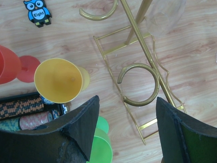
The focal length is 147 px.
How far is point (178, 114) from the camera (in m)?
0.098
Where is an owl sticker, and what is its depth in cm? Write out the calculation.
Position in the image: (38, 13)
Endpoints: (27, 15), (47, 9)
Size in pixels = √((47 - 27)² + (15 - 9)²) = 21 px
Actual size ≈ 5.4 cm
Depth = focal length · actual size / size in pixels = 147 · 5.4 / 21 = 37.8 cm
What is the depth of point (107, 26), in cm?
43.4
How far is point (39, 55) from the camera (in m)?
0.410
